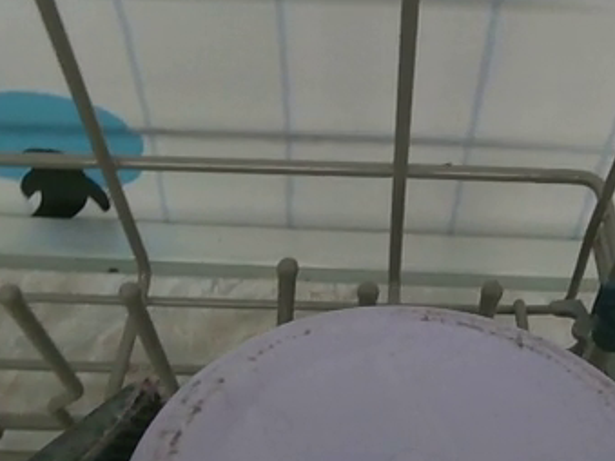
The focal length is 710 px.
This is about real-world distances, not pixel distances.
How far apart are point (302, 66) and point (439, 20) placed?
0.187 feet

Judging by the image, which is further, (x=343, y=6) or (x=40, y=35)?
(x=40, y=35)

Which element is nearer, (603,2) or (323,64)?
(603,2)

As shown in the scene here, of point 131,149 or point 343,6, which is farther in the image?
point 131,149

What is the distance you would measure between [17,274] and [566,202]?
0.806ft

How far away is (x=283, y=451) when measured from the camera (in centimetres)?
8.4

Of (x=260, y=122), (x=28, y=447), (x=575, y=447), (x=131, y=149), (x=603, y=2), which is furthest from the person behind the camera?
(x=131, y=149)

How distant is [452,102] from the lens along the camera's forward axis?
0.913ft

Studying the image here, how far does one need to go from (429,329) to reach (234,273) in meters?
0.227

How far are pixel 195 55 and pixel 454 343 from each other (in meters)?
0.210

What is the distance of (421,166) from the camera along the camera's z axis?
28.0cm

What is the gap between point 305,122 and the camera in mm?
295

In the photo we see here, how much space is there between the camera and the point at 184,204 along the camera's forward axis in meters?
0.338

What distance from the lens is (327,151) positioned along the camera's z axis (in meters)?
0.304

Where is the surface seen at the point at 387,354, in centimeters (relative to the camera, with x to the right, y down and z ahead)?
(1.1, 1.6, 9.3)

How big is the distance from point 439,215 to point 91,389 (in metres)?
0.159

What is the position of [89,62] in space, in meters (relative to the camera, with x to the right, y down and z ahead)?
(-0.085, -0.067, 0.286)

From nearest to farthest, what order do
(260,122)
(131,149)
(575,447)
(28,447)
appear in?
1. (575,447)
2. (28,447)
3. (260,122)
4. (131,149)

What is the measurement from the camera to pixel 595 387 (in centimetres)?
8.8

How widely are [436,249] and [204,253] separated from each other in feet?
0.341

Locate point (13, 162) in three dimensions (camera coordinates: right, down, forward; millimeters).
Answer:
(-127, -31, 324)

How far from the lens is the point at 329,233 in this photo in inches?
12.88

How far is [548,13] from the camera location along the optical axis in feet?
0.794
